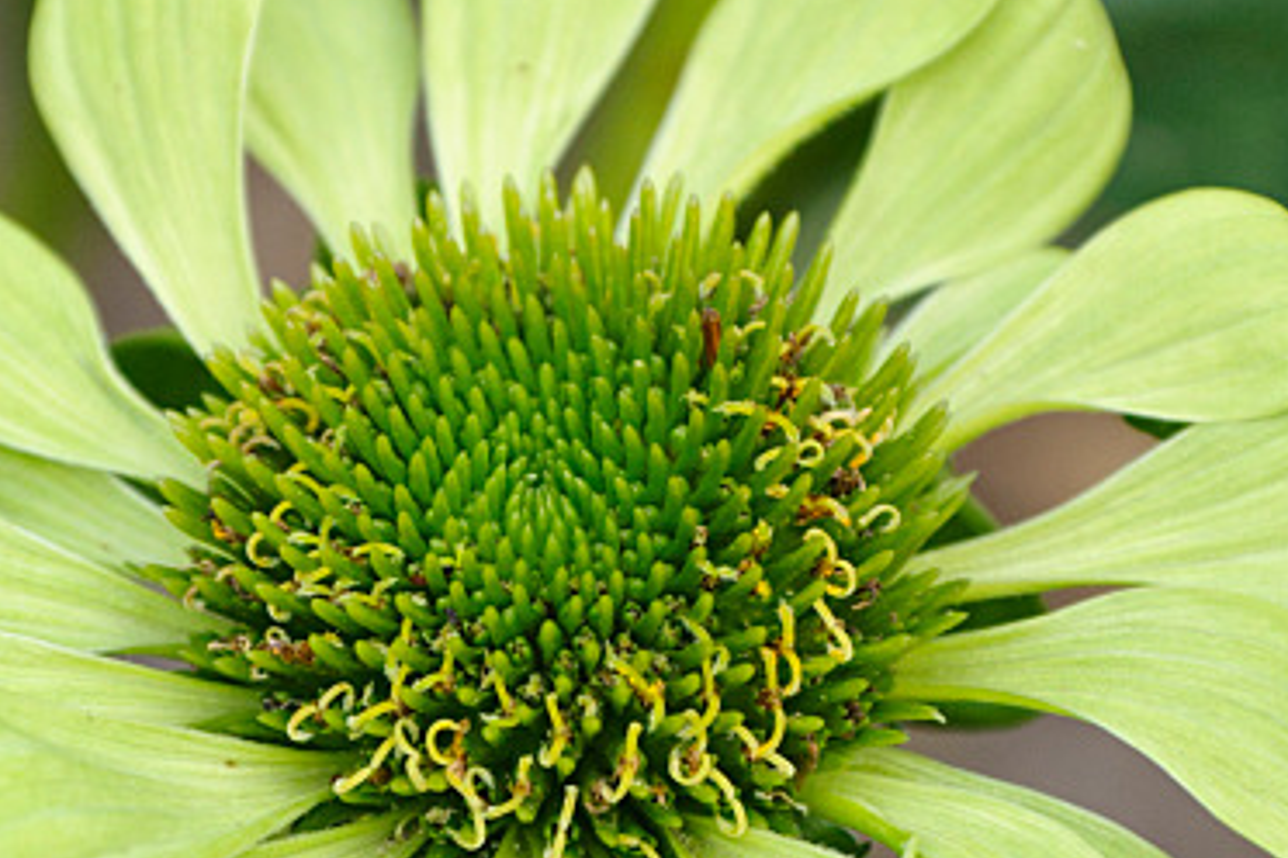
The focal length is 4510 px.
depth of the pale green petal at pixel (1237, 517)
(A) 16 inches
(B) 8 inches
(B) 8 inches
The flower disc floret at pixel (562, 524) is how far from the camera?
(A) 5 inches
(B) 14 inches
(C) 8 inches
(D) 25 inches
(C) 8 inches
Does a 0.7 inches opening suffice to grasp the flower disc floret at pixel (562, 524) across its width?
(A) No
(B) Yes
(A) No
